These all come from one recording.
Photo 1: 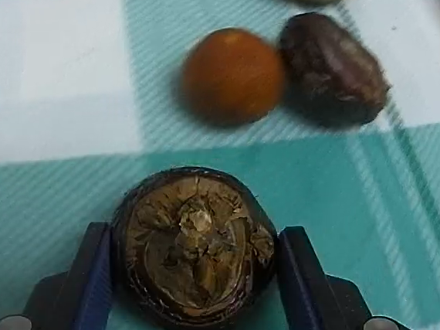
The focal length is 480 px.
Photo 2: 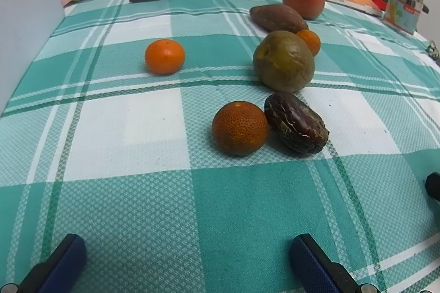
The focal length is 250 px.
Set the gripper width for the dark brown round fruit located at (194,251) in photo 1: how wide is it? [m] About 0.040 meters
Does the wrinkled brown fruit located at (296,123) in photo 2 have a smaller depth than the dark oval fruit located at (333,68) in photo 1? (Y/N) Y
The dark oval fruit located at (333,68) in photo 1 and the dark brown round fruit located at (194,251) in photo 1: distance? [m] About 0.074 meters
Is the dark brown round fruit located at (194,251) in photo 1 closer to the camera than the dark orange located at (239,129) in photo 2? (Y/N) Y
